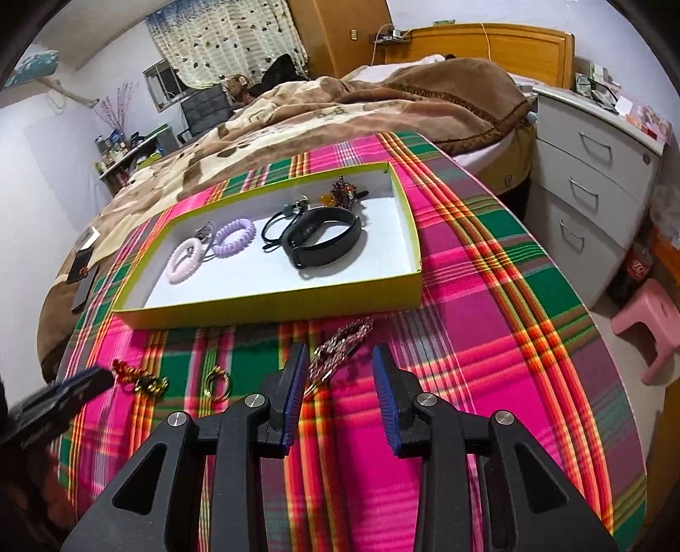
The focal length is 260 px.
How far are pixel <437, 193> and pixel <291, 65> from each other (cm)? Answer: 258.5
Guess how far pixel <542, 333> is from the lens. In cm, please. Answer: 12.2
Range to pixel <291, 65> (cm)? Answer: 179.8
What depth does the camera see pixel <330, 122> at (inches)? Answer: 27.6
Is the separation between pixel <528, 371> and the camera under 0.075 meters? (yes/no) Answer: No.
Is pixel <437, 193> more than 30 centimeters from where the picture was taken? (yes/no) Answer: No.
